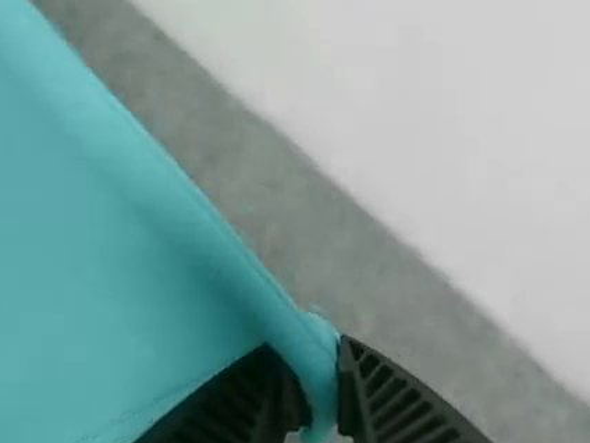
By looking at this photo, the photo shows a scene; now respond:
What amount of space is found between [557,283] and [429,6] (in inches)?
8.95

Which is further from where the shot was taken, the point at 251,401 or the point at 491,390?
the point at 491,390

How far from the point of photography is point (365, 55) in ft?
1.296

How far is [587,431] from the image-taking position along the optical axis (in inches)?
20.15

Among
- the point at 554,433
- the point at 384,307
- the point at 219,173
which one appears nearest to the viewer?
the point at 219,173

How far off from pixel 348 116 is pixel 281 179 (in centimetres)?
6.2

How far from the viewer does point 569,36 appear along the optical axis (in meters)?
0.340

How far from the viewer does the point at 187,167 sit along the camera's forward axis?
0.365 meters

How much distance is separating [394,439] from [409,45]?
323mm

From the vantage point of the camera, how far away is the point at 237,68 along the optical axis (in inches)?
16.11

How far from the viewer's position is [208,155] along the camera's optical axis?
1.238ft

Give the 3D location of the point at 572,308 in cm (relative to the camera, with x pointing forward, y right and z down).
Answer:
(46.3, 21.4, 6.7)

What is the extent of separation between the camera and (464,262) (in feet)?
1.527

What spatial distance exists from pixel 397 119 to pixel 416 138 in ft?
0.062

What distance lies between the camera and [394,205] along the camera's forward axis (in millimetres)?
447

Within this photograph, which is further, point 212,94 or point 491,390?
point 491,390

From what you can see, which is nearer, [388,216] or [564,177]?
[564,177]

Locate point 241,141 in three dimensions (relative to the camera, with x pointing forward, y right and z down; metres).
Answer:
(0.396, -0.033, -0.049)

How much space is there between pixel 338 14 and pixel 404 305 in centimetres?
19.7

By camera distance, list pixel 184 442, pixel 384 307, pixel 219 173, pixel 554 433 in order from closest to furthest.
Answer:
pixel 184 442 → pixel 219 173 → pixel 384 307 → pixel 554 433

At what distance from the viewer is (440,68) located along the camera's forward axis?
0.384 metres

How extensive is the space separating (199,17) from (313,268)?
16.9 cm

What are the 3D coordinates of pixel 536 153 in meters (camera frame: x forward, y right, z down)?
(0.393, 0.156, -0.044)
